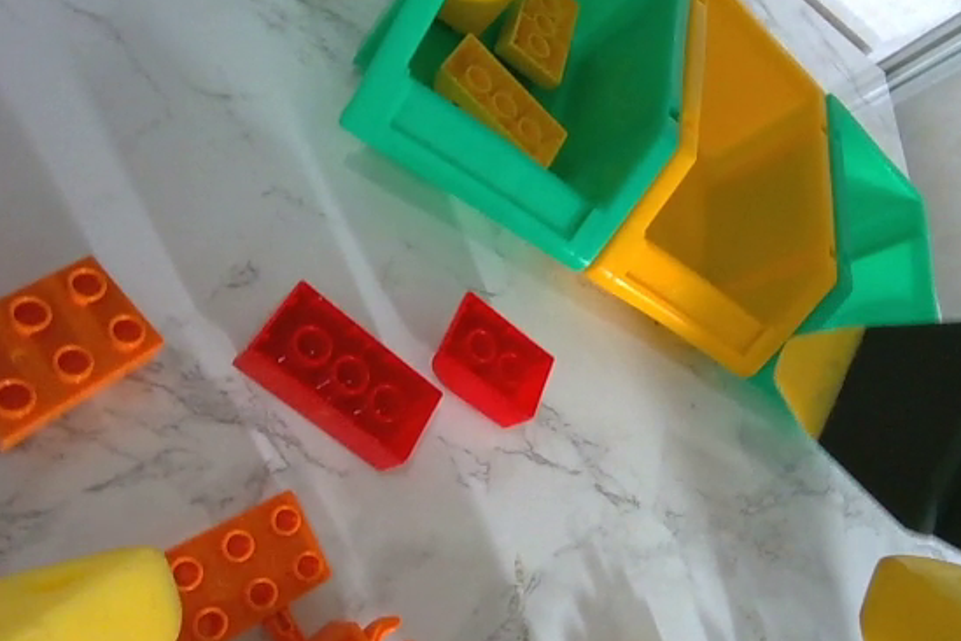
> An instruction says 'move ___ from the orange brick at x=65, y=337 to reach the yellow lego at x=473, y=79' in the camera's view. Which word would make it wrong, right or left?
left
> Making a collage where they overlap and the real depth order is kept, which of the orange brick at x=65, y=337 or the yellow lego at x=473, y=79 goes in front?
the orange brick
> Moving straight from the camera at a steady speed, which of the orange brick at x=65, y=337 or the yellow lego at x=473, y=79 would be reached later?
the yellow lego
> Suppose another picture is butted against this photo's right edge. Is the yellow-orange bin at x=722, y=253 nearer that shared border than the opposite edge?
yes
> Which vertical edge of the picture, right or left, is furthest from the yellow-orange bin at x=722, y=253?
left
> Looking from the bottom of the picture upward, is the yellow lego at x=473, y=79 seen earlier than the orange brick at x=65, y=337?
no
